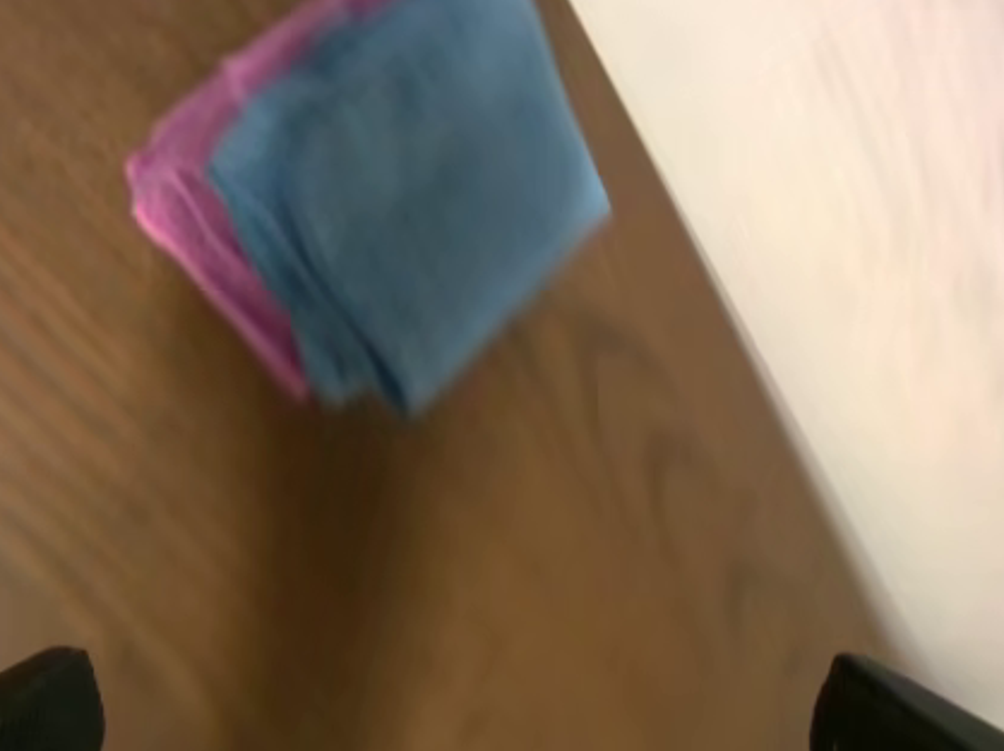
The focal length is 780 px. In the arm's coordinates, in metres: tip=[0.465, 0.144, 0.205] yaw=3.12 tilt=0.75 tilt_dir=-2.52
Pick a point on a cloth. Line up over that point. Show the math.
Cloth: at (404, 176)
Where the gripper would land: (73, 489)
Offset right in the picture ≈ 0.093 m
Offset up in the picture ≈ 0.109 m
Picture right, in the arm's axes = (cos(yaw), sin(yaw)) = (cos(3.12), sin(3.12)) = (-1.000, 0.022)
Picture up, in the arm's axes = (-sin(yaw), cos(yaw)) = (-0.022, -1.000)
Move = offset right × picture right + offset up × picture up = 0.093 × (-1.000, 0.022) + 0.109 × (-0.022, -1.000) = (-0.095, -0.107) m
Goal = tip + move = (0.465, 0.144) + (-0.095, -0.107) = (0.370, 0.037) m
Distance to move = √((-0.095)² + (-0.107)²) = 0.143 m
Lined up before moving (within 0.02 m)? 0.143 ≥ 0.02, so no
